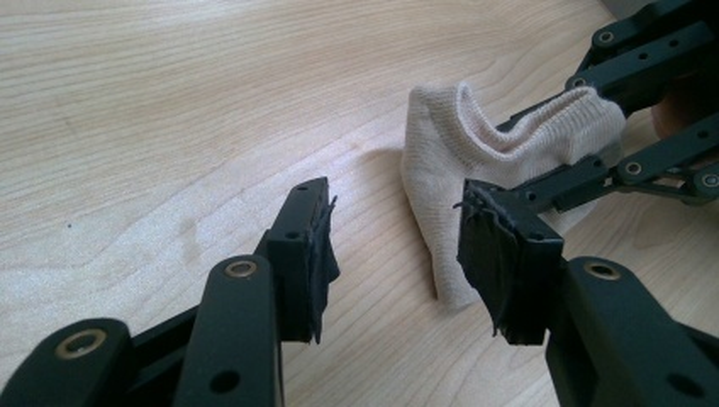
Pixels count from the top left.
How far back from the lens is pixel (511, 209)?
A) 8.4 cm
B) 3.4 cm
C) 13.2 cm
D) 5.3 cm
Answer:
A)
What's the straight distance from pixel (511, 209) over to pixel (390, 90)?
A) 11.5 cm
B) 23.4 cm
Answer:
A)
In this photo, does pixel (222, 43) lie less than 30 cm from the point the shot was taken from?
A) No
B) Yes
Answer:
B)
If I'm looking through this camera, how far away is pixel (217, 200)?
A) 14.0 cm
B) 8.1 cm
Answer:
A)
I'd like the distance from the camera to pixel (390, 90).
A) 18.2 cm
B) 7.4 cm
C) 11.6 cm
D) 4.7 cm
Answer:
A)
